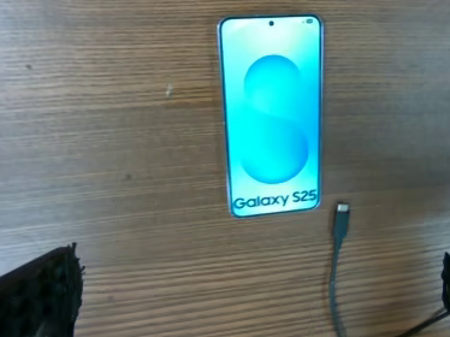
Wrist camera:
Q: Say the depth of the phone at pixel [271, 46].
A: 26.1 cm
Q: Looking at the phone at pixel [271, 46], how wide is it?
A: 6.8 cm
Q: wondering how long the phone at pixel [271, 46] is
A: 14.3 cm
